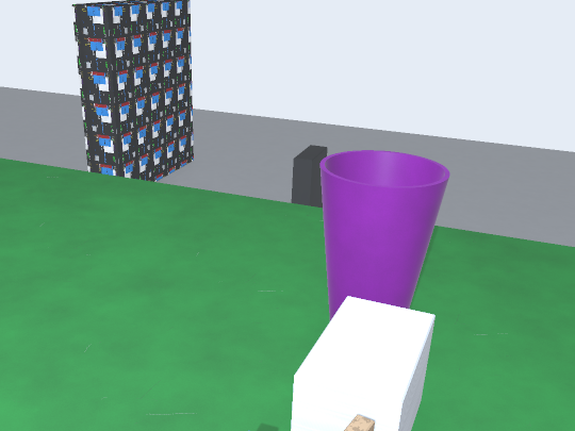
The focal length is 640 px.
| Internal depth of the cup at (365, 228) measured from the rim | 13.2 cm |
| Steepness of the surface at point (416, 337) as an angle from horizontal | 0 degrees |
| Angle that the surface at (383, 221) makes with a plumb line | 7 degrees |
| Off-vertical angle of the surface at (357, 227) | 7 degrees |
